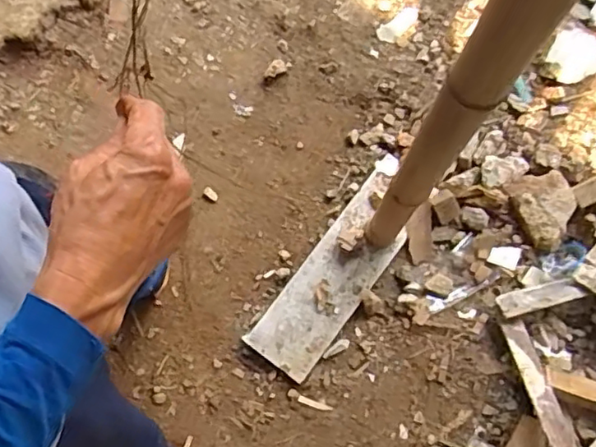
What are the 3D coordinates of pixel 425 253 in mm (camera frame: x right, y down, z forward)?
(286, 67, 1355)

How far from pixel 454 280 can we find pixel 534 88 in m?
0.49

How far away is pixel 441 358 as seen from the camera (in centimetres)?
131.5

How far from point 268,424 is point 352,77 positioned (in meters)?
0.81

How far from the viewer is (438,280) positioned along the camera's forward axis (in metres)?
1.35

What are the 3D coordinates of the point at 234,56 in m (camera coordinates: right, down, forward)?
(-0.151, -0.401, 1.461)

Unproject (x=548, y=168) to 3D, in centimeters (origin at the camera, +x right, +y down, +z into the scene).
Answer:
(56.4, -12.5, 135.9)

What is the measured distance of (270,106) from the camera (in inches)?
56.88

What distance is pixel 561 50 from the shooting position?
1.42 metres

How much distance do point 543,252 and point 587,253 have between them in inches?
3.58

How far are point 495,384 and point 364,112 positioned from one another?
67.5cm

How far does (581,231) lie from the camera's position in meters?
1.35

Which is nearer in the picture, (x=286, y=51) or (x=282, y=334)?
(x=282, y=334)

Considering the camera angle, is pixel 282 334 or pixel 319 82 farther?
pixel 319 82

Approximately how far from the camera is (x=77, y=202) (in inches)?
14.02

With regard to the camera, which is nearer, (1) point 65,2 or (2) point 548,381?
(2) point 548,381

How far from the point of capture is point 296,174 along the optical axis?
140.3 centimetres

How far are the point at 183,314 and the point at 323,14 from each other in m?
0.77

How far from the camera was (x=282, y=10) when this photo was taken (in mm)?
1466

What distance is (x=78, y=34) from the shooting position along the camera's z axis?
4.752 ft

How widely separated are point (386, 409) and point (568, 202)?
608mm
